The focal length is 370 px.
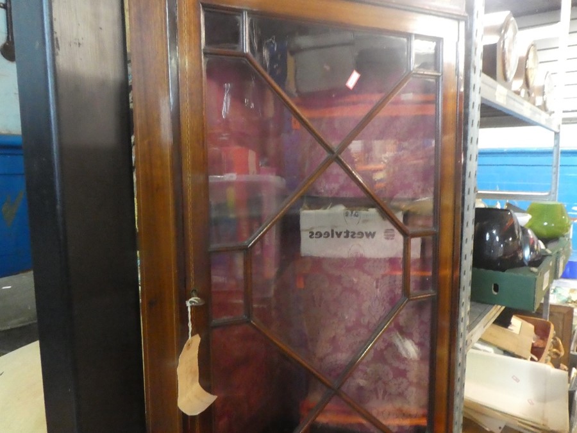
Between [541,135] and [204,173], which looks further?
[541,135]

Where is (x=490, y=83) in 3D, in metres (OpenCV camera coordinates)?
(0.39, -0.26, 0.73)

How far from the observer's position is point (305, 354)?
1.79 feet

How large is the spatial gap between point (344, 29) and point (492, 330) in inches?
44.5

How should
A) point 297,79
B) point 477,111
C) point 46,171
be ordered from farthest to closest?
point 477,111, point 297,79, point 46,171

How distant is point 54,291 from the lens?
1.31ft

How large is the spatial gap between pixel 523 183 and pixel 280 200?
2.44 metres

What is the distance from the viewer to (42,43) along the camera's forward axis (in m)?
0.37

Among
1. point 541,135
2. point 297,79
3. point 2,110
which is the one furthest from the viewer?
point 541,135

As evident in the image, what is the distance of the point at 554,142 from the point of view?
1519 millimetres

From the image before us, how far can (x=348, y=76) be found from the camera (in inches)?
21.2

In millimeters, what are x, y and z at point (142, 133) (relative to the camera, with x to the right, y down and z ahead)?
(-159, -91, 408)

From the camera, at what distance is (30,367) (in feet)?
2.23

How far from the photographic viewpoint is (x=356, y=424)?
57 cm

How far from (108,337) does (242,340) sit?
6.3 inches

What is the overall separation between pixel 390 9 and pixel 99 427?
0.64 meters

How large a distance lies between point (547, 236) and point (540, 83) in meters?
0.51

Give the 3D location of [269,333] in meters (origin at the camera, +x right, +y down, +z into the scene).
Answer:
(-0.03, 0.16, 0.51)

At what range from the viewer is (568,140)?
2.60m

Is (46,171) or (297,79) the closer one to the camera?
(46,171)

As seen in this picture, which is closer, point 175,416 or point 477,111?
point 175,416

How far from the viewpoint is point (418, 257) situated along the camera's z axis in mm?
574

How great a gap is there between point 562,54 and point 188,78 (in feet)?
5.00
